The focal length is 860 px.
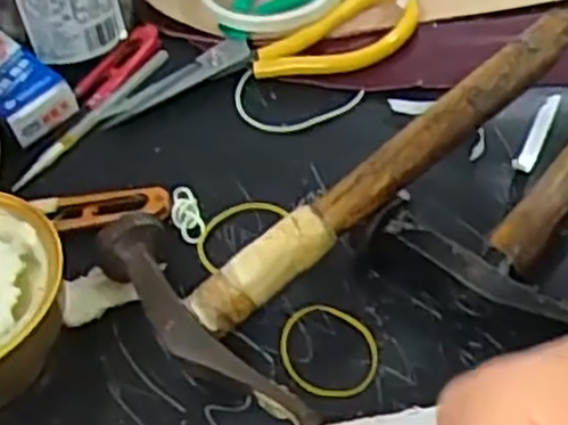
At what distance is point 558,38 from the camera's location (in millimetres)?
388

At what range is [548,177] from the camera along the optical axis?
0.409 meters

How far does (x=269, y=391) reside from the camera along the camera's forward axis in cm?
33.6

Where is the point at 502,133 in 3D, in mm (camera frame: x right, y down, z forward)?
(116, -42, 450)

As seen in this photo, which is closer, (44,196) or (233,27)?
(44,196)

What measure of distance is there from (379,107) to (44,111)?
7.15 inches

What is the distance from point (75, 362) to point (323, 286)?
0.382ft

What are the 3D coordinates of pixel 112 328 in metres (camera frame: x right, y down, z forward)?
(-0.077, 0.052, 0.398)

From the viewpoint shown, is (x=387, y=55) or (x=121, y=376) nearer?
(x=121, y=376)

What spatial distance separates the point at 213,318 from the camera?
362mm

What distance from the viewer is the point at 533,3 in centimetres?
52.3

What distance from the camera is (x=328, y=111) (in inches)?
18.76

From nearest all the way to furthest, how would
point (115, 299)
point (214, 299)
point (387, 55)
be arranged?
point (214, 299), point (115, 299), point (387, 55)

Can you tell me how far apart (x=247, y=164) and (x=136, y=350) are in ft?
0.395

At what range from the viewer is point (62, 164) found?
0.471m

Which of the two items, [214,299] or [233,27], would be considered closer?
[214,299]

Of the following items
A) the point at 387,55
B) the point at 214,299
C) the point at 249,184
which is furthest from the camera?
the point at 387,55

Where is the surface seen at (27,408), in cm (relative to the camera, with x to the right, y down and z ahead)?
(-11.0, 8.4, 38.1)

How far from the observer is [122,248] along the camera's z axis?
15.59 inches

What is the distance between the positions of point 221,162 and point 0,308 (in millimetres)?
143

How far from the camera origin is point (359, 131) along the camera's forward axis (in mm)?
468

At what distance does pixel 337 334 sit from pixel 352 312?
14 mm

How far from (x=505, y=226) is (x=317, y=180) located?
0.104 metres
